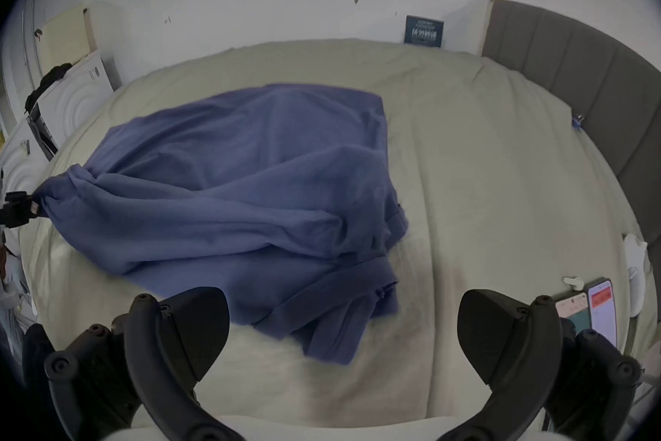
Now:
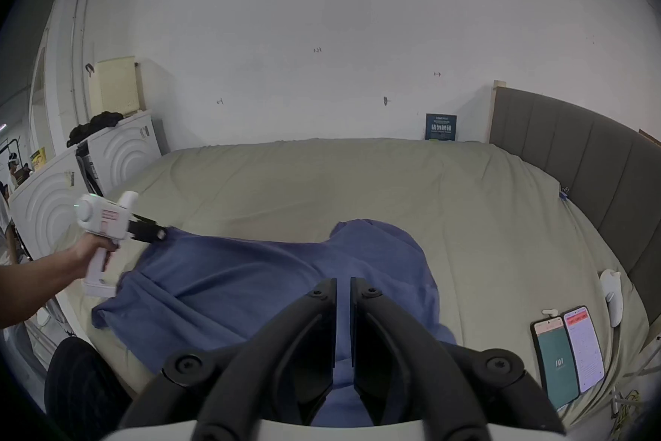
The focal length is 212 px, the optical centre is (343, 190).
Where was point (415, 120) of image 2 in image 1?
[393, 22]
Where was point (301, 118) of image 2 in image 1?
[256, 22]
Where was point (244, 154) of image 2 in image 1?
[187, 68]
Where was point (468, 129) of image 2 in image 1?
[457, 40]
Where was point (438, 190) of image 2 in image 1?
[411, 83]
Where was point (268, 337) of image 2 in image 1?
on the gripper
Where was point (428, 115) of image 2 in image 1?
[409, 18]
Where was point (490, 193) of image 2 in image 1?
[484, 97]
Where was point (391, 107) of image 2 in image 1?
[364, 7]
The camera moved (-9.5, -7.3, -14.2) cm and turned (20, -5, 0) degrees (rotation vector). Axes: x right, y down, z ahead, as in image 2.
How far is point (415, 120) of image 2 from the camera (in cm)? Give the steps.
Match in image 1: (393, 22)
Lens distortion: too large to triangulate
Estimated depth ≈ 105.5 cm
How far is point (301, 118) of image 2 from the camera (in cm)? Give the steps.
Match in image 1: (256, 22)
Lens distortion: too large to triangulate
Estimated depth ≈ 111.4 cm
